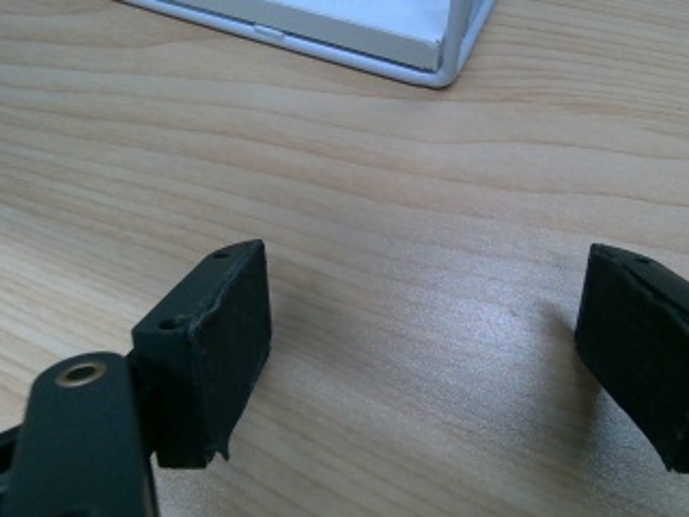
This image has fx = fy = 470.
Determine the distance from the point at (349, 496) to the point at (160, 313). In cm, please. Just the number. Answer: 5.1
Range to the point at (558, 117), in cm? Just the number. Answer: 13.2
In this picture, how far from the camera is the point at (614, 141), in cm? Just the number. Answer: 12.7
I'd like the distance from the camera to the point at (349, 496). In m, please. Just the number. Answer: 0.091
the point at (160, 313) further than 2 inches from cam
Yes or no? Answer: yes
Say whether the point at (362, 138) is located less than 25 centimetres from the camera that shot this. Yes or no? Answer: yes
